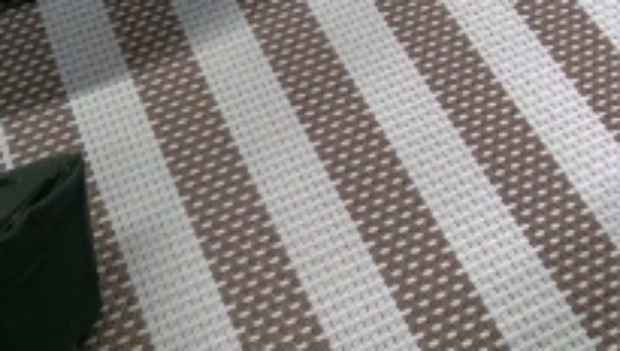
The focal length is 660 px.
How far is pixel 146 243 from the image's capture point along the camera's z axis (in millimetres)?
103

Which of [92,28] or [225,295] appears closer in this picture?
[225,295]

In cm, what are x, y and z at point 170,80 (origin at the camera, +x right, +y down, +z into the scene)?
(-2.4, -1.7, 11.5)

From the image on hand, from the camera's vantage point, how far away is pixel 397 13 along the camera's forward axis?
0.390ft

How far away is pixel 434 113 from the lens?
0.110 m

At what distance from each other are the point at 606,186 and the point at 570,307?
2.1cm

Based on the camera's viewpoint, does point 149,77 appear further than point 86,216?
Yes

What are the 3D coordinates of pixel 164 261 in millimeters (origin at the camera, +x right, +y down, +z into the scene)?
(-22, 13, 101)

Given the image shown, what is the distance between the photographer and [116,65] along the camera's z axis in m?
0.117

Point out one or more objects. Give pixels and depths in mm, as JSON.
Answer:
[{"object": "mat", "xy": [385, 86], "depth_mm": 112}]

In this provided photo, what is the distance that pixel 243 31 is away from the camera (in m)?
0.119

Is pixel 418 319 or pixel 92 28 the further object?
pixel 92 28

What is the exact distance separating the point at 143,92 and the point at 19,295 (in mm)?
51

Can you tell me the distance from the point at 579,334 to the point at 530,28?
54mm

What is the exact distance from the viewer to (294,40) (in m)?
0.117

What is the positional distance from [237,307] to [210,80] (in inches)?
1.58

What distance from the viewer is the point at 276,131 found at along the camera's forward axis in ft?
0.360

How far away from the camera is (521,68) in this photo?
113 millimetres
